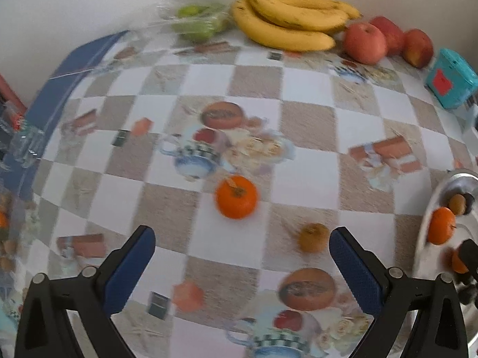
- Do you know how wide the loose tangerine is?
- Approximately 3.7 cm.
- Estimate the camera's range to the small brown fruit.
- Approximately 15.1 cm.
